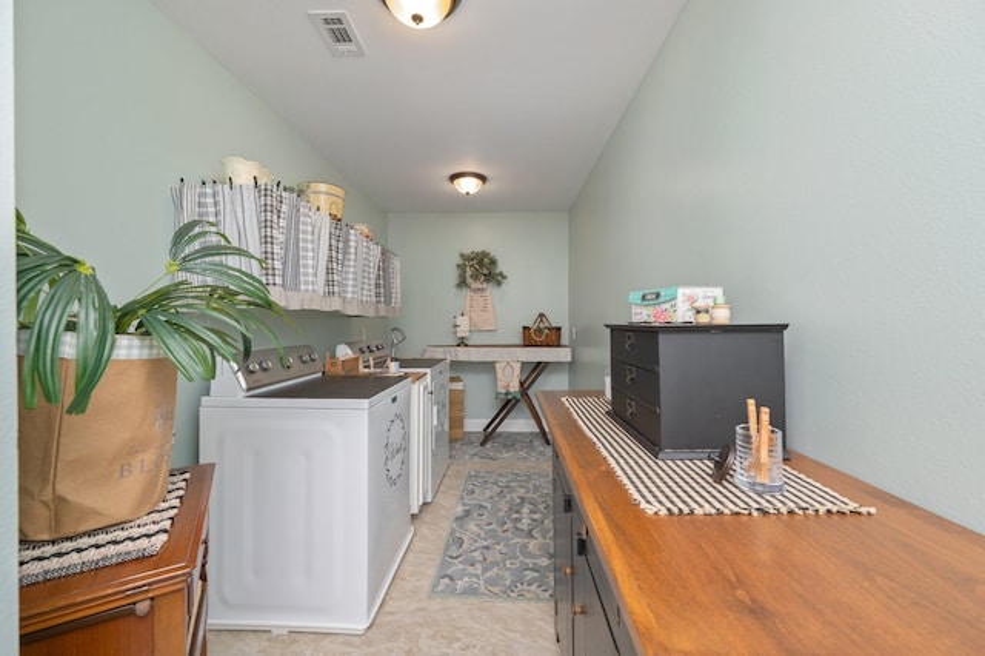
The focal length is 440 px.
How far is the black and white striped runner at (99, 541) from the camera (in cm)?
71.1
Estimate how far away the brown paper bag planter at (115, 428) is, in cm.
72.9
